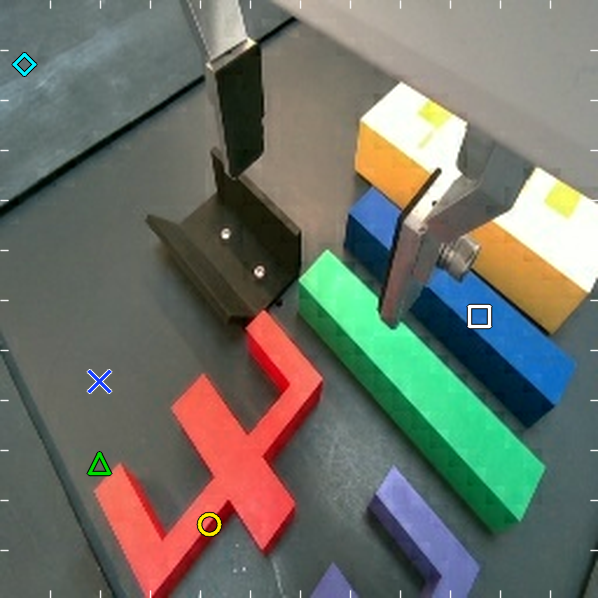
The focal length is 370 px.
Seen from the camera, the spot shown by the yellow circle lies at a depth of 9.2 in.
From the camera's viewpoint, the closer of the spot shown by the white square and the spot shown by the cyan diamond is the spot shown by the white square.
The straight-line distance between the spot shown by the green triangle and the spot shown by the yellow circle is 4.1 in.
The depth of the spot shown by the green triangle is 10.9 in.
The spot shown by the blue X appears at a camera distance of 12.0 in.
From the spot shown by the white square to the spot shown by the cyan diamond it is 23.6 in.
